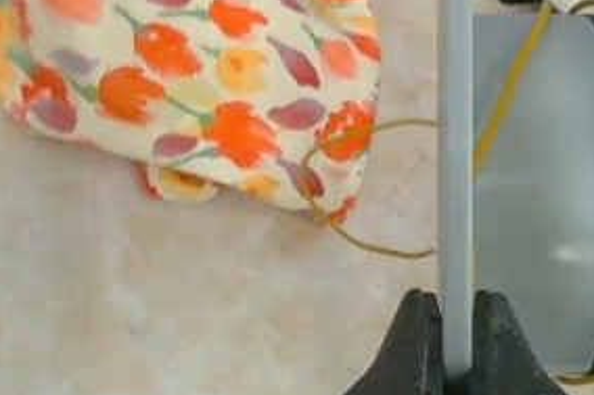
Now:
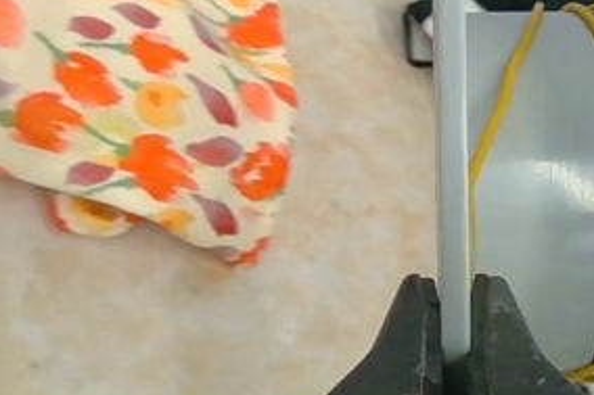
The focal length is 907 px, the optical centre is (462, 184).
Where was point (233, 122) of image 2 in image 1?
[314, 82]
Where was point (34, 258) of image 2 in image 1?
[128, 224]
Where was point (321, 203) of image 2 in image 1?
[409, 155]
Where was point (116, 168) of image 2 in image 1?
[199, 138]
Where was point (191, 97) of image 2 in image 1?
[271, 59]
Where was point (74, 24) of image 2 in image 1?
out of view
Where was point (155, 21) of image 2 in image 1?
out of view
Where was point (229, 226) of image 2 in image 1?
[314, 188]
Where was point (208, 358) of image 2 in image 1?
[298, 317]
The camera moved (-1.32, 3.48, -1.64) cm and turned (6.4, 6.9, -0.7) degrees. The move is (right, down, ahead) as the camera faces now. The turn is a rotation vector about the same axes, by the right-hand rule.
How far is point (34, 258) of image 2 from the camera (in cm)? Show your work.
Same point in image 1: (128, 224)
Lens distortion: small
Without the rotation = (128, 224) rotated by (-6.4, -6.9, 0.7) degrees = (-8, 327)
Disparity in y = 327 − 258 = 69 px
Pixels from centre = 327 − 184 = 143 px
Depth = (focal length × move down − pixels from centre × move ahead) / disparity = (907 × 3.48 − 143 × (-1.64)) / 69 = (3156.36 − (-234.52)) / 69 = 3390.88 / 69 = 49.1 cm
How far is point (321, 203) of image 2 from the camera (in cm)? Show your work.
Same point in image 1: (409, 155)
Lens distortion: small
Without the rotation = (409, 155) rotated by (-6.4, -6.9, 0.7) degrees = (297, 256)
Disparity in y = 256 − 203 = 53 px
Pixels from centre = 256 − 184 = 72 px
Depth = (focal length × move down − pixels from centre × move ahead) / disparity = (907 × 3.48 − 72 × (-1.64)) / 53 = (3156.36 − (-118.08)) / 53 = 3274.44 / 53 = 61.8 cm
